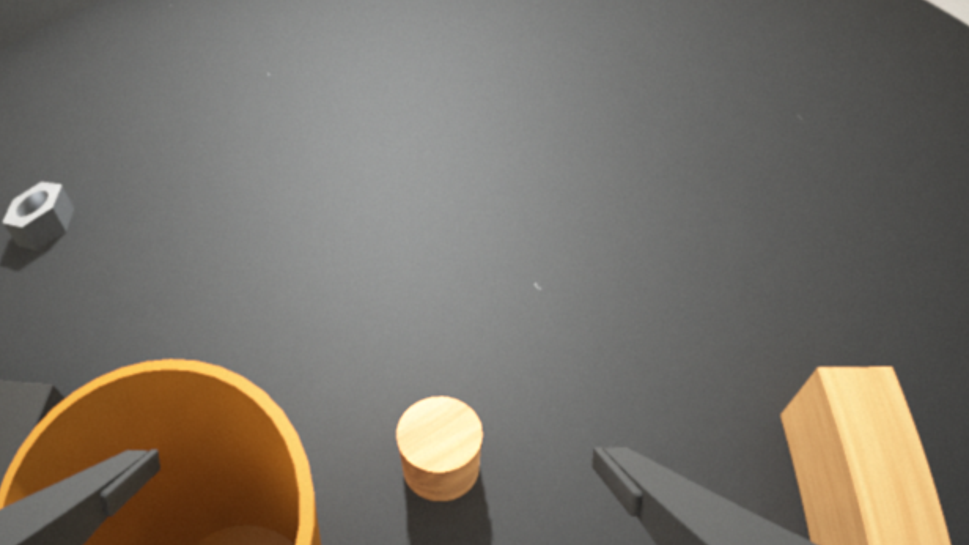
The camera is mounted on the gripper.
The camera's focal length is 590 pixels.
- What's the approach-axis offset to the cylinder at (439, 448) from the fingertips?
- 2.1 inches.
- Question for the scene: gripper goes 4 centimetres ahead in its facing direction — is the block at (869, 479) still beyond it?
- No.
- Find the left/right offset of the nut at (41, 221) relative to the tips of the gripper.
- Left by 8.2 inches.
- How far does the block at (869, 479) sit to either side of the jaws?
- Right by 6.4 inches.
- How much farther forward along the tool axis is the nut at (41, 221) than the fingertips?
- 7.1 inches.
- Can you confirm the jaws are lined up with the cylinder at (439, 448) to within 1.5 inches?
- Yes.
